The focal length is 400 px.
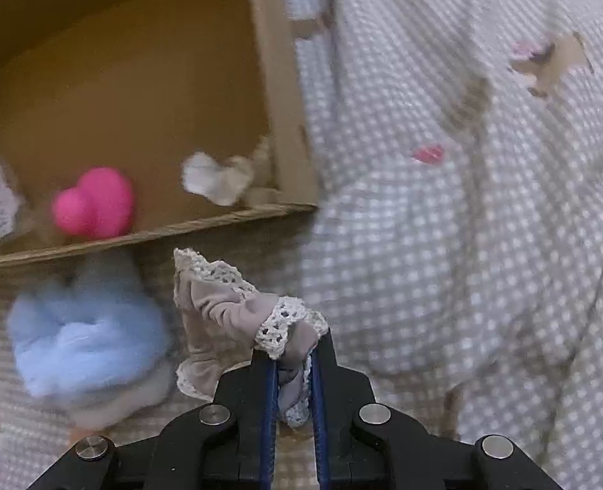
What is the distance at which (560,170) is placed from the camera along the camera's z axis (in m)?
0.15

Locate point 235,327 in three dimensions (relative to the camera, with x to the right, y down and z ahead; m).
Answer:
(-0.019, 0.024, 0.111)

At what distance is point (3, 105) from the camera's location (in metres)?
0.25

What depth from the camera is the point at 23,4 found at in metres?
0.19

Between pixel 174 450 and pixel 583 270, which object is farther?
pixel 583 270

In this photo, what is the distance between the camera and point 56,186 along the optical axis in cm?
23.9

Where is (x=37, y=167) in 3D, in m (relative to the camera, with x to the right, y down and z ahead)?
(-0.198, -0.058, 0.245)

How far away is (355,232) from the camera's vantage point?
0.17 m

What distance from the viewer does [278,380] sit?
0.10 meters

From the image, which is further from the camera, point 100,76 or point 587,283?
point 100,76

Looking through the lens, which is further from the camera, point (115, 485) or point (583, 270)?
point (583, 270)

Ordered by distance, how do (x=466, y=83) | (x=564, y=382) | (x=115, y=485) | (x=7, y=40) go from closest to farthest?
(x=115, y=485) < (x=564, y=382) < (x=466, y=83) < (x=7, y=40)

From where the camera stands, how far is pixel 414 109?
8.33 inches

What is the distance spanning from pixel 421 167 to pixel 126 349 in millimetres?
163

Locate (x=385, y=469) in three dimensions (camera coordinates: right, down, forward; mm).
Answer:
(16, 43, 66)

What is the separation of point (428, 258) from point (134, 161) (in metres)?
0.18

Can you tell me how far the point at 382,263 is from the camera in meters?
0.17

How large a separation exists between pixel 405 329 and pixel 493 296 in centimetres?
3.9

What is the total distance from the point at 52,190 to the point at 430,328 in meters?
0.26

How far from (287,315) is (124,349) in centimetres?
8.1

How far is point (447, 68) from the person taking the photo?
21.0 cm

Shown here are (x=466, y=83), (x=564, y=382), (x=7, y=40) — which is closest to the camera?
(x=564, y=382)

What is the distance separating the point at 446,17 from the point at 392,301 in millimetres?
189
